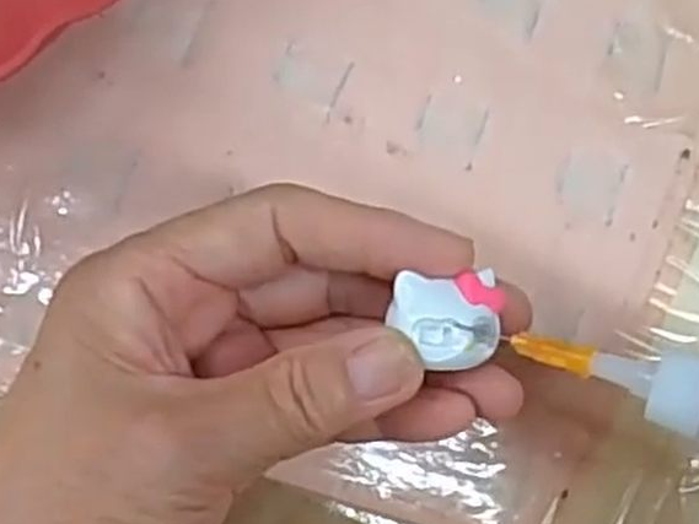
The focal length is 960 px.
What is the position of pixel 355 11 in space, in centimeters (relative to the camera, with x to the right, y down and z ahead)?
(0.2, -7.0, 28.0)

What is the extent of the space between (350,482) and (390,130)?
99 millimetres

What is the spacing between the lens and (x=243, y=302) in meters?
0.228

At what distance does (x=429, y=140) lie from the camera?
0.908 feet

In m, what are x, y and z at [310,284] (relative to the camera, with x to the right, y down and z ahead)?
(-0.009, 0.006, 0.230)

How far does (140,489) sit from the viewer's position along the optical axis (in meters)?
0.182

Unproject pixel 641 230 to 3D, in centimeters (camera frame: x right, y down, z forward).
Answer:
(8.6, -0.9, 28.3)

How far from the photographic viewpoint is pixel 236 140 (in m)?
0.267

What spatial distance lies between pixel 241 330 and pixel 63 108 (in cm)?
8.1

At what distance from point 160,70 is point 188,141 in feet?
0.069

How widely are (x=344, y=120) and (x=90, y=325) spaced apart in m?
0.104

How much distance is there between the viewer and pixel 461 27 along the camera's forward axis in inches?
11.20

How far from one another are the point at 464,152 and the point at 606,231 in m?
0.048

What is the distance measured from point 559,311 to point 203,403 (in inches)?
4.84

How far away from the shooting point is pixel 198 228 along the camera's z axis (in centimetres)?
21.1

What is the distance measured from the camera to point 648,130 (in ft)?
0.944

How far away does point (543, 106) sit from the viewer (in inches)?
11.19

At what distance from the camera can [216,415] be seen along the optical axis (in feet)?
0.626
